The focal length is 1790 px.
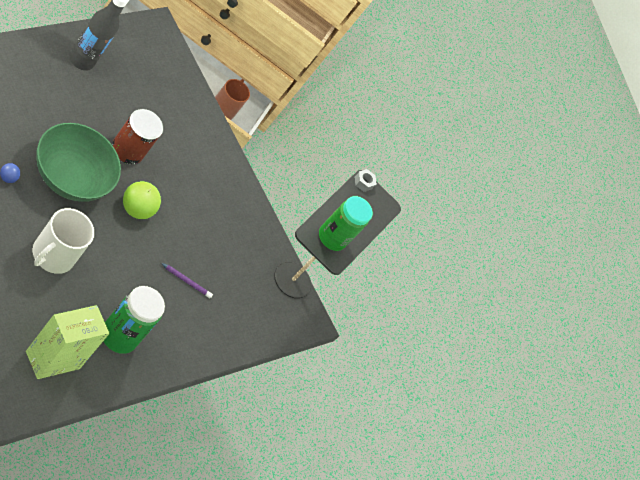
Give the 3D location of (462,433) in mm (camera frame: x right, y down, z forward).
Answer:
(371, 503, 4647)

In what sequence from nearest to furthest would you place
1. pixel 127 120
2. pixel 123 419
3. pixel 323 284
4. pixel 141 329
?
1. pixel 141 329
2. pixel 127 120
3. pixel 123 419
4. pixel 323 284

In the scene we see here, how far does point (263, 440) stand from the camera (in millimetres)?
4343

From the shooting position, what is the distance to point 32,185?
3.642 metres

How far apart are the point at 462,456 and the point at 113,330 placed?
141.2cm

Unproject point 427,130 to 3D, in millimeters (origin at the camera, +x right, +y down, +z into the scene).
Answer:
(310, -315, 5143)

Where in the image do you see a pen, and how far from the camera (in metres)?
(187, 280), 3.694 metres

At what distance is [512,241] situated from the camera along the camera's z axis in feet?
16.673

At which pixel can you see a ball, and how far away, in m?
[10,173], 3.587 m

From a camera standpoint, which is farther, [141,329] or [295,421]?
[295,421]

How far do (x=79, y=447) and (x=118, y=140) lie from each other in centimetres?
77.6

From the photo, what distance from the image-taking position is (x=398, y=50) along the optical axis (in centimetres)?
525.3

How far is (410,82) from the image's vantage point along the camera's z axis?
5209 mm

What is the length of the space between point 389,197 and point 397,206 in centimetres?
2.5

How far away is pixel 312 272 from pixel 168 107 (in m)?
0.906

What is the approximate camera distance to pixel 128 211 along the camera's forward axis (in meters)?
3.691

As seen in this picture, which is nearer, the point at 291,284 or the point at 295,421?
the point at 291,284

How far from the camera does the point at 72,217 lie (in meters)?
3.549

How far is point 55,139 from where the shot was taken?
145.28 inches
